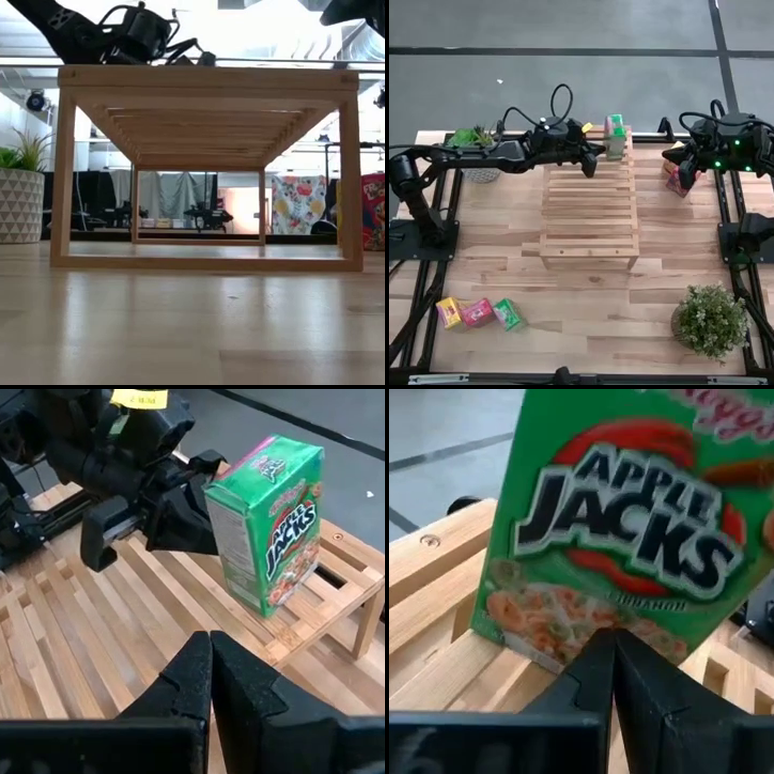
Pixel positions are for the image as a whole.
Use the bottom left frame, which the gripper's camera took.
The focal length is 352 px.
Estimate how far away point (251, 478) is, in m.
0.22
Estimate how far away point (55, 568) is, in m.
0.41
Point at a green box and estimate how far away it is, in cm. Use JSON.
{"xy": [270, 518], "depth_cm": 22.7}
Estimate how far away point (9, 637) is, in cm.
36.1
